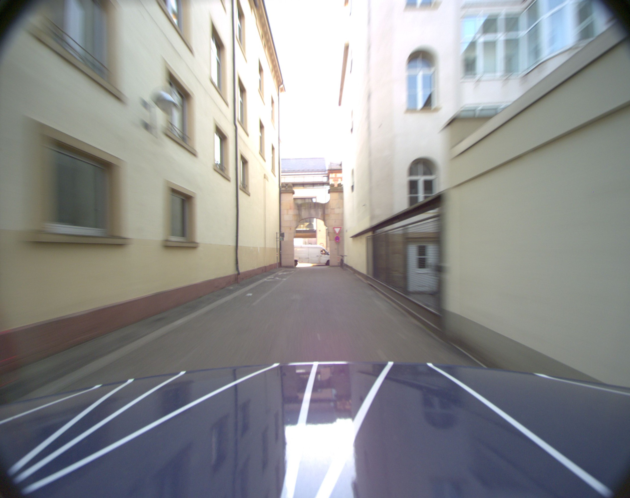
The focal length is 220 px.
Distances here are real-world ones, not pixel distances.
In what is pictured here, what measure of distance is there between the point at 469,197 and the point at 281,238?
16.1 metres

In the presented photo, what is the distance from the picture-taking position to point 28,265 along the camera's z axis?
312 cm

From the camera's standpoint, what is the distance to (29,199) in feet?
10.2

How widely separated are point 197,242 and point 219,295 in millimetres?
2265

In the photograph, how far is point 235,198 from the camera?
10.4 meters

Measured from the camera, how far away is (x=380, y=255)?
29.1 feet

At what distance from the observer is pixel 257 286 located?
35.1 feet

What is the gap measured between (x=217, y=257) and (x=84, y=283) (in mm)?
4846

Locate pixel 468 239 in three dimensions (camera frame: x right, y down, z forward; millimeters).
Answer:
(2050, -156, 2974)

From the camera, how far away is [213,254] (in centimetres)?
838

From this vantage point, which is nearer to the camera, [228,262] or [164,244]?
[164,244]

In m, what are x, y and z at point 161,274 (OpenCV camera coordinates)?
(-3.99, 0.60, 5.71)

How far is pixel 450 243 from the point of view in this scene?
3.36m

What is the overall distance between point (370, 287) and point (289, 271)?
30.4 feet

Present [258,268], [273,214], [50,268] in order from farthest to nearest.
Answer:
[273,214] > [258,268] > [50,268]

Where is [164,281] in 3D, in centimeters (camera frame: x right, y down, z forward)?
(-399, 79, 581)

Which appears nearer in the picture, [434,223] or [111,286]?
[434,223]

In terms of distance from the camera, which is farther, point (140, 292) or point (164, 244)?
point (164, 244)

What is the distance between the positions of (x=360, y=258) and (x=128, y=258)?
9.46 meters

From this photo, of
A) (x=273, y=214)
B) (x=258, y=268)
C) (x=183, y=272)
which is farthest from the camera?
(x=273, y=214)

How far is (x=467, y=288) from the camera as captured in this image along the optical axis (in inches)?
119

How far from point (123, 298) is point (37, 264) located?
5.23 ft

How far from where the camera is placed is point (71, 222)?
4.60 metres
